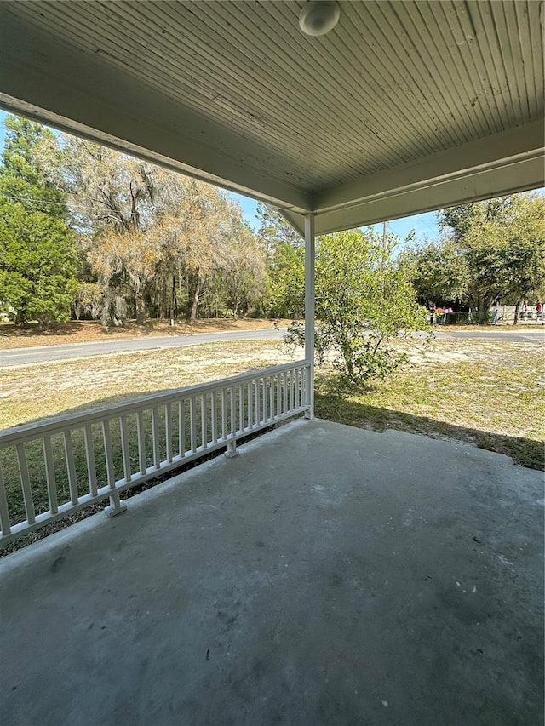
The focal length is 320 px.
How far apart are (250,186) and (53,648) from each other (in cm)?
328

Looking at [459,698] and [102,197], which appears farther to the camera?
[102,197]

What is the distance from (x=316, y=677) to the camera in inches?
45.0

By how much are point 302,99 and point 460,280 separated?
44.8ft

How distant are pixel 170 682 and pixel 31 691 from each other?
47cm

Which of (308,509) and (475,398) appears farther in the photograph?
(475,398)

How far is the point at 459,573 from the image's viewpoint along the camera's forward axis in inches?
63.9

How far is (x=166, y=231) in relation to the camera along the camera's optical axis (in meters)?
9.57

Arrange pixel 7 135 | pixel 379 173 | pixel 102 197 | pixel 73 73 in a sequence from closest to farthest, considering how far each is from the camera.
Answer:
pixel 73 73 → pixel 379 173 → pixel 7 135 → pixel 102 197

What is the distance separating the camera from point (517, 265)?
40.6 feet

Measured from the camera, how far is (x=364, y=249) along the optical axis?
15.9 feet

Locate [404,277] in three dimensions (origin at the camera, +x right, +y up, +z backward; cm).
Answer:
(202, 132, -490)

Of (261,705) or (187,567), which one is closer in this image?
(261,705)

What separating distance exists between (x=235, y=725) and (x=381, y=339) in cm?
473

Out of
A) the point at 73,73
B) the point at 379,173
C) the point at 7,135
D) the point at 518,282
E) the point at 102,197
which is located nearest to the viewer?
the point at 73,73

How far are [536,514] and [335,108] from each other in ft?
9.75

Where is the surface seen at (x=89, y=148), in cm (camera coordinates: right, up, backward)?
(-457, 537, -797)

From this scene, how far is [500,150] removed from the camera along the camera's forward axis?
7.92ft

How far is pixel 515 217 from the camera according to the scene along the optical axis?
12.8 metres

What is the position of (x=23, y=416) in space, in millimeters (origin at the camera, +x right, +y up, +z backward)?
(-3182, -685, -4070)

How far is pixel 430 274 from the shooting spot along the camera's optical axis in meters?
13.5

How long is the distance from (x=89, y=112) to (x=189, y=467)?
9.13 feet

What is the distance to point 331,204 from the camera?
3480 mm
